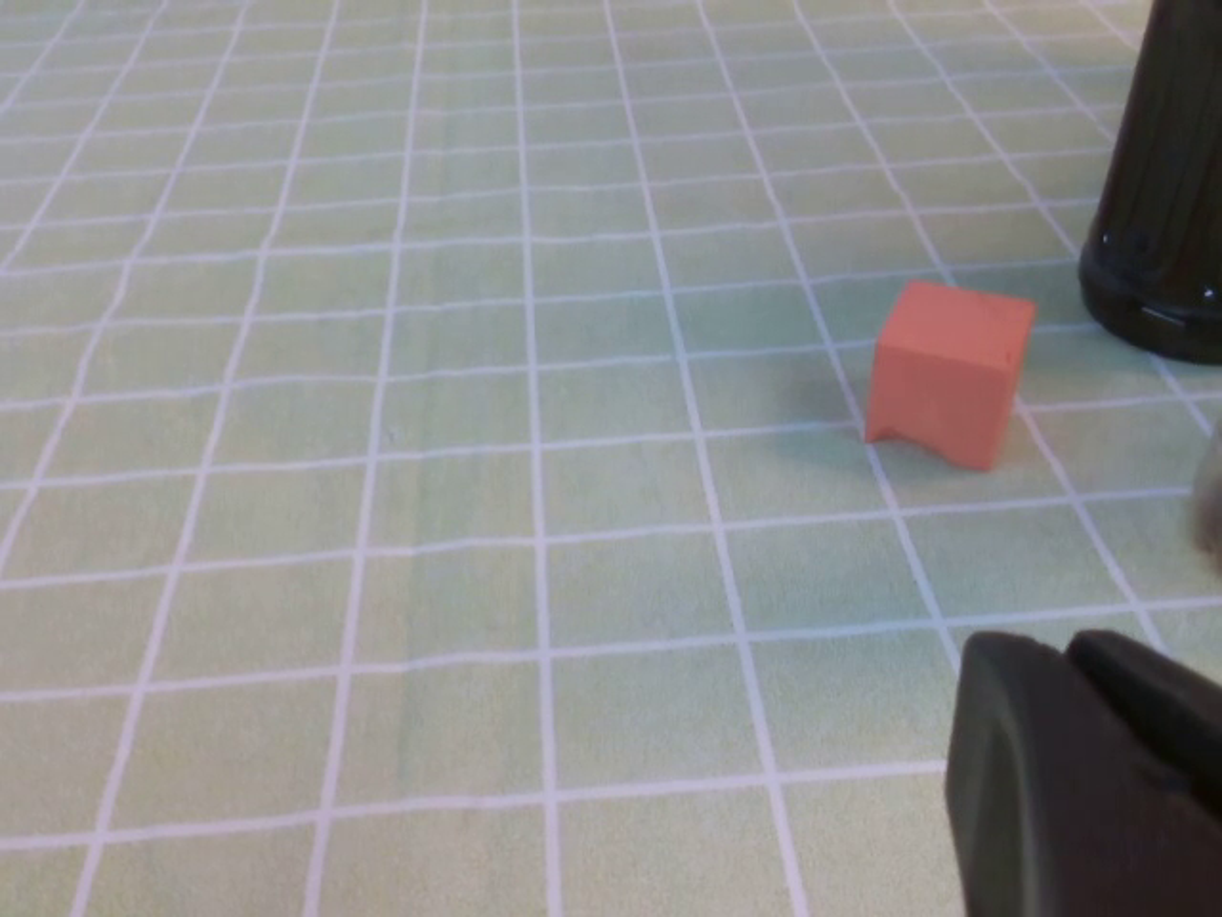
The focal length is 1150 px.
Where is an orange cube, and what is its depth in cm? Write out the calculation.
Pixel: (949, 373)
Edge pixels: (927, 447), (964, 291)
Size in the image = √((964 - 927)² + (447 - 291)²) = 160 px
Physical size ≈ 4.5 cm
Depth = focal length × physical size / size in the image = 1150 × 4.5 / 160 = 32.3 cm
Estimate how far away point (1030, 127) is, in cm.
47.6
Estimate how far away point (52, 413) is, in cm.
36.0
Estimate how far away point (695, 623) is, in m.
0.284
